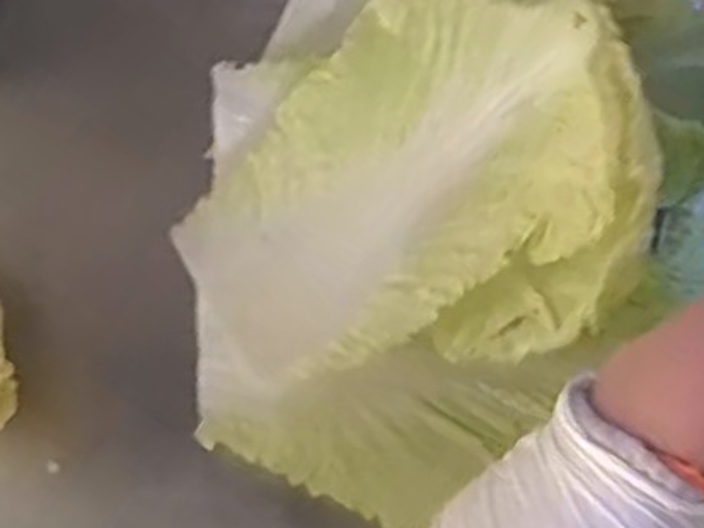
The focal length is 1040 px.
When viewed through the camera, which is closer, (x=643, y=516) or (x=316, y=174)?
(x=643, y=516)

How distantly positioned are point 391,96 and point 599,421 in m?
0.21

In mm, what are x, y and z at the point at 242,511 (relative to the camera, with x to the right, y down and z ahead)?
(-50, 114, 480)

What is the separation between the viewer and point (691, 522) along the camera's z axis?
293mm

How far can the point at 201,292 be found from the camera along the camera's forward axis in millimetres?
472

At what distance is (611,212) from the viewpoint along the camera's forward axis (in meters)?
0.41

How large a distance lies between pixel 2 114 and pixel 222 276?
159 mm

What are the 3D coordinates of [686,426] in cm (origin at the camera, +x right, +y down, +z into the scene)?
(9.6, 4.7, 29.5)

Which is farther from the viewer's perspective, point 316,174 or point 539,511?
point 316,174

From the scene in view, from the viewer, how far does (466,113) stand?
0.48m

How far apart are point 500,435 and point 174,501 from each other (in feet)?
0.50

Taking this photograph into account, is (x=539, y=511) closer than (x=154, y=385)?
Yes

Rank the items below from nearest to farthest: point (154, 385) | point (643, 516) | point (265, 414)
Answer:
point (643, 516) → point (265, 414) → point (154, 385)

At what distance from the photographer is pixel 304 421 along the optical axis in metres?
0.46

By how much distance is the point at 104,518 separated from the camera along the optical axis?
1.543ft

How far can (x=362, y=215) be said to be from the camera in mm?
487

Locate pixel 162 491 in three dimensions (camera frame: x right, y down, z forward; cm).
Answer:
(-8.6, 10.4, 48.0)

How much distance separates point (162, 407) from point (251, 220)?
101 millimetres

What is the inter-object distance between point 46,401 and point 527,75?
10.46 inches

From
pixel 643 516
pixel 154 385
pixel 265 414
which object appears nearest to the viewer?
pixel 643 516

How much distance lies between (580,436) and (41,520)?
10.52 inches

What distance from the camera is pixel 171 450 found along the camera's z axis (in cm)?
49.0

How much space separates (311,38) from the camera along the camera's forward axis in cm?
50.9
